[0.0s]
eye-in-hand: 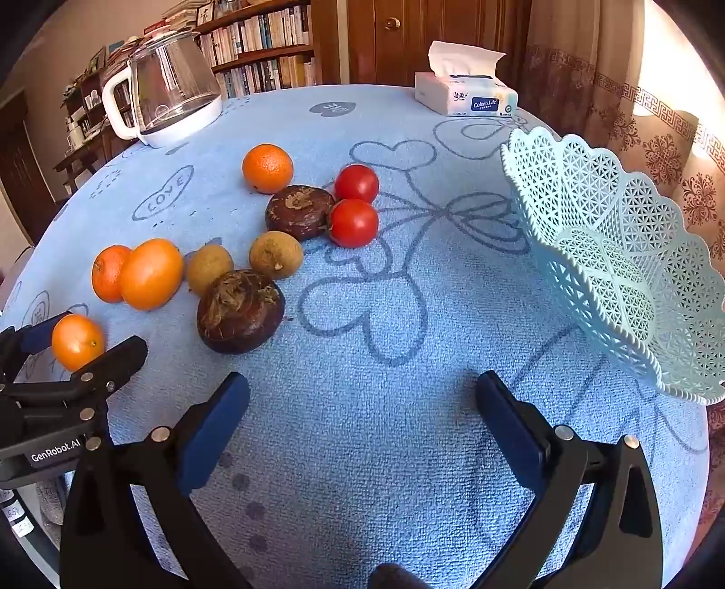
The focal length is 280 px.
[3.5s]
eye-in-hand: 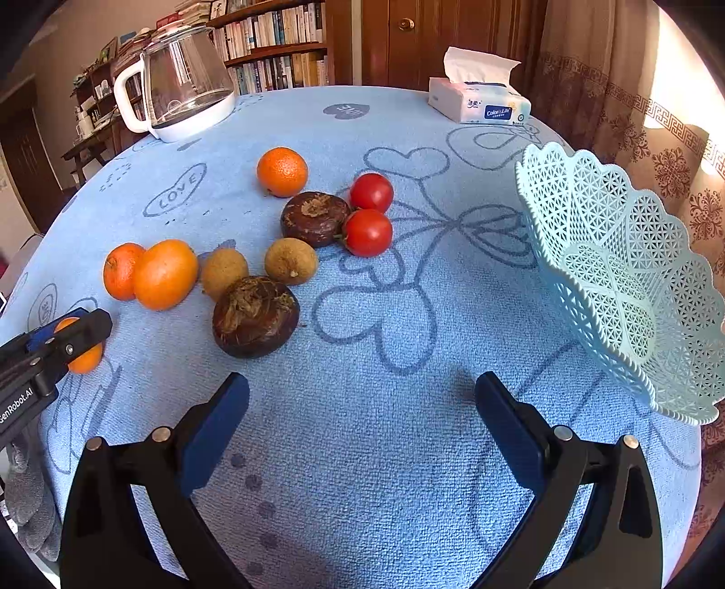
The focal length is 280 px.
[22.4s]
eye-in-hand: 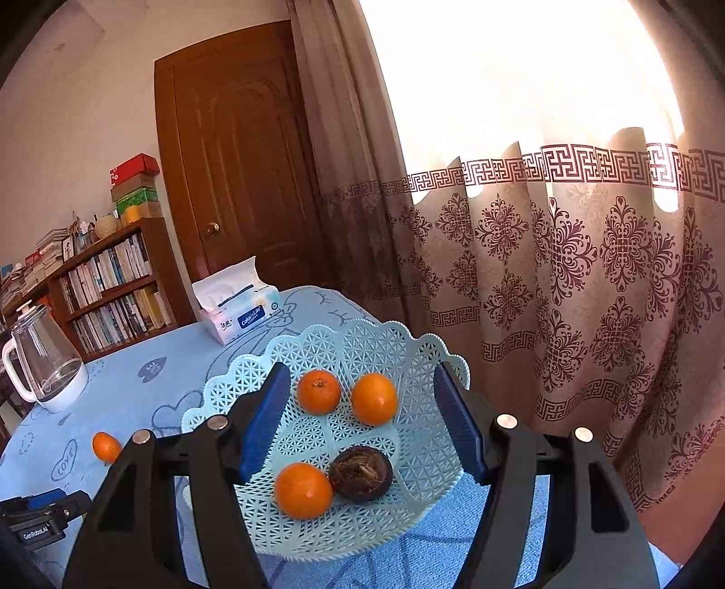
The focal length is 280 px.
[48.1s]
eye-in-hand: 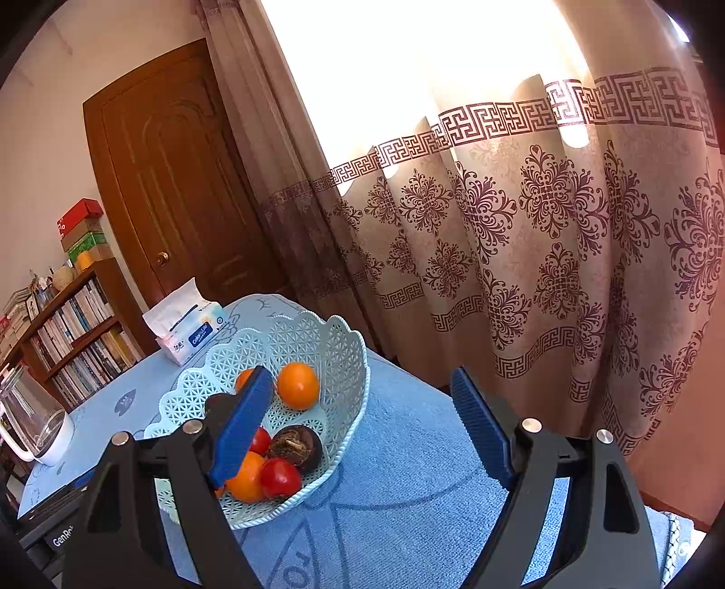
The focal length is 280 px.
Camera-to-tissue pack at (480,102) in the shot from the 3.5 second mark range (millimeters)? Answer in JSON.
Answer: {"estimate_mm": 267}
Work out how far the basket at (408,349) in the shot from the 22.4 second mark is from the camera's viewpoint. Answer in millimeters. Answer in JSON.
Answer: {"estimate_mm": 233}
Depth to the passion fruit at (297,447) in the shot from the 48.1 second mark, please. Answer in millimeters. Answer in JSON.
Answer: {"estimate_mm": 164}
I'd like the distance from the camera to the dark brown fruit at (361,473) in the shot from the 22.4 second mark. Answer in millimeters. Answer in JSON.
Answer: {"estimate_mm": 146}
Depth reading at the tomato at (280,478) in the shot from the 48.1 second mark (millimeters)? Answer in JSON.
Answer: {"estimate_mm": 133}
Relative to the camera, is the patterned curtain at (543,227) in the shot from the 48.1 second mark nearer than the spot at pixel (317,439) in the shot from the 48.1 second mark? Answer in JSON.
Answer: {"estimate": false}
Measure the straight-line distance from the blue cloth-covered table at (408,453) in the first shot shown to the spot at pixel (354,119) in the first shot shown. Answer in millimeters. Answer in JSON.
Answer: {"estimate_mm": 319}
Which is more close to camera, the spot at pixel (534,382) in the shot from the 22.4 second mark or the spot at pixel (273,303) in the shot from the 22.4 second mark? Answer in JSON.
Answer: {"estimate": "spot at pixel (273,303) in the shot from the 22.4 second mark"}
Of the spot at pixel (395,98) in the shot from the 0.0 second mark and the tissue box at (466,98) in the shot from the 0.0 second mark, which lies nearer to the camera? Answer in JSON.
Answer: {"estimate": "tissue box at (466,98) in the shot from the 0.0 second mark"}
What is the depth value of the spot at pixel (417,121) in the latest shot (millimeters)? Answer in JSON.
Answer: {"estimate_mm": 481}
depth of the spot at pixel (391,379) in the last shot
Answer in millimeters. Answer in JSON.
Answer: {"estimate_mm": 234}
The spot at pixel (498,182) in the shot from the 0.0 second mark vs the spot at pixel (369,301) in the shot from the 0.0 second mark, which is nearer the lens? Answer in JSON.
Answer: {"estimate": "spot at pixel (369,301) in the shot from the 0.0 second mark"}
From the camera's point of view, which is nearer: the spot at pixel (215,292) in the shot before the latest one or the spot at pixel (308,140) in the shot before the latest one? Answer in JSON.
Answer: {"estimate": "spot at pixel (215,292) in the shot before the latest one"}
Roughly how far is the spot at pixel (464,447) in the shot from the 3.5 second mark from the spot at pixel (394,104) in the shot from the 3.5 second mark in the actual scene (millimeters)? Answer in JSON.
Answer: {"estimate_mm": 405}
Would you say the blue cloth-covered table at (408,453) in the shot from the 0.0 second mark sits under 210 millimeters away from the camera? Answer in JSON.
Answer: {"estimate": true}
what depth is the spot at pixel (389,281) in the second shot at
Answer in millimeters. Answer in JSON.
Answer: {"estimate_mm": 148}
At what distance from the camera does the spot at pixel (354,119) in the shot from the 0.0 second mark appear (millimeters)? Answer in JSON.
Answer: {"estimate_mm": 272}
